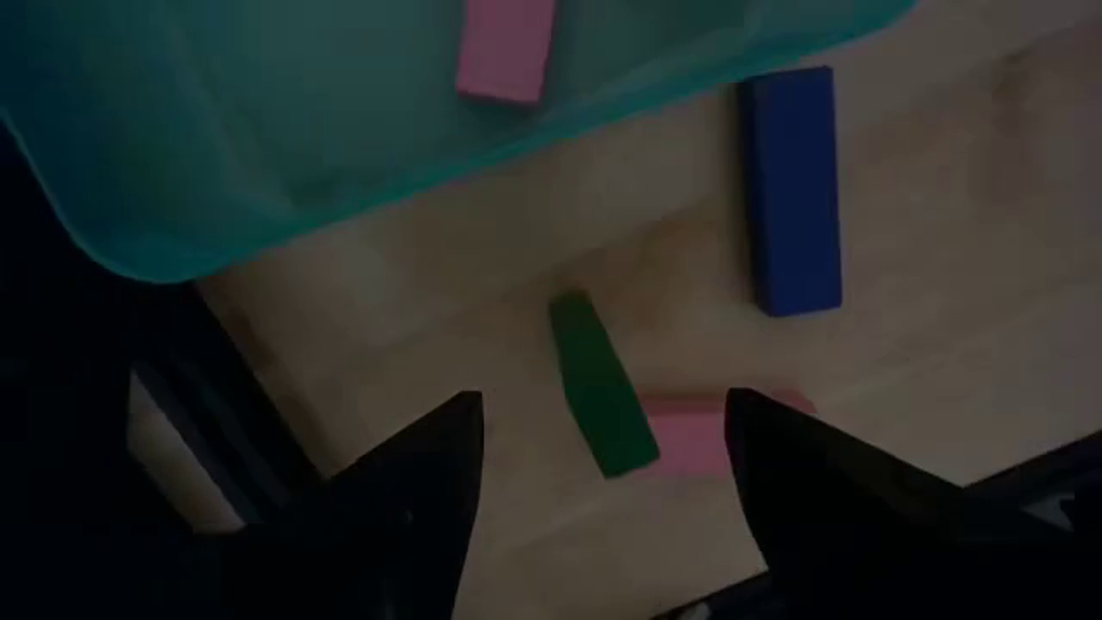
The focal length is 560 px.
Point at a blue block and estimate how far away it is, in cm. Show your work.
Pixel: (786, 100)
Endpoints: (785, 73), (796, 313)
Apparent size = √((796 − 785)² + (313 − 73)²) = 240 px
Actual size ≈ 7.4 cm
Depth = focal length × actual size / apparent size = 560 × 7.4 / 240 = 17.3 cm
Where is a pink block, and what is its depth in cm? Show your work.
Pixel: (495, 62)
Endpoints: (461, 41), (548, 53)
Apparent size = √((548 − 461)² + (53 − 41)²) = 88 px
Actual size ≈ 2.4 cm
Depth = focal length × actual size / apparent size = 560 × 2.4 / 88 = 15.3 cm
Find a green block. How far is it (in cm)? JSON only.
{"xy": [603, 398], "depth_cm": 13.0}
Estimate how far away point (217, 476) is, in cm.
18.2
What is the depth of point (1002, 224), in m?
0.19
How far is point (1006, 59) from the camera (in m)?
0.18
